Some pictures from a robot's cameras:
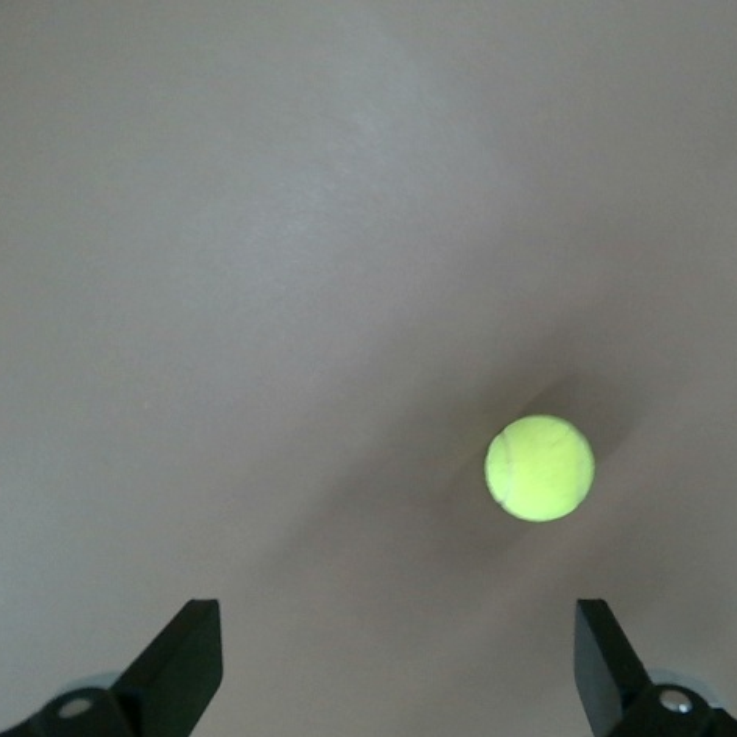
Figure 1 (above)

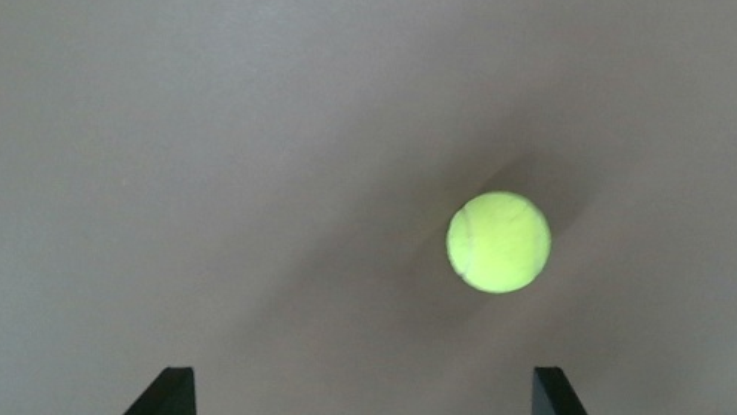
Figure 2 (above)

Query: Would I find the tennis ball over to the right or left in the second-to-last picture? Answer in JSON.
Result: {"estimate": "right"}
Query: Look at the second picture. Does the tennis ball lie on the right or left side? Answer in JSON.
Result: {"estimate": "right"}
